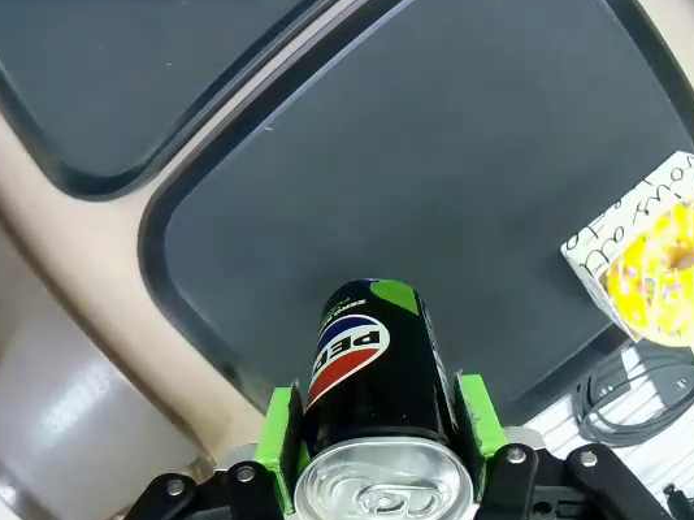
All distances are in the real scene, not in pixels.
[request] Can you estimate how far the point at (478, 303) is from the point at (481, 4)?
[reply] About 17 centimetres.
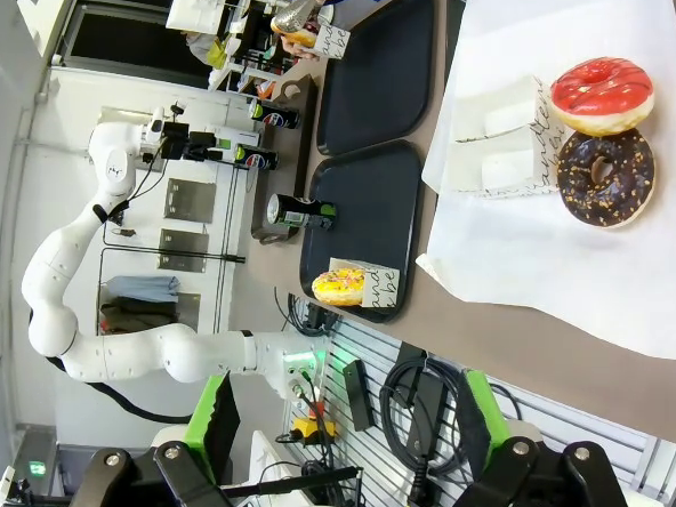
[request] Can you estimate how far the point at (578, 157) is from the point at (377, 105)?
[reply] About 41 centimetres.
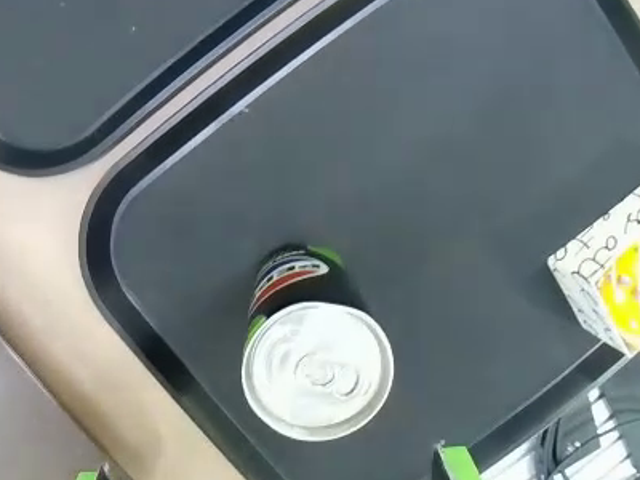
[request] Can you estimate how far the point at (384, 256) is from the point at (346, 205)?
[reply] About 3 centimetres.
